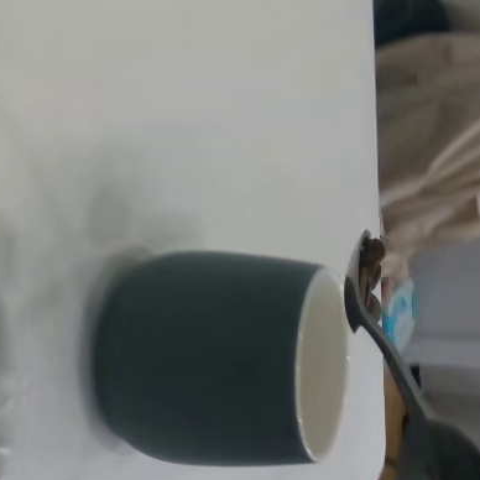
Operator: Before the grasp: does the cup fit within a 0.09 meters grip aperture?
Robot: no
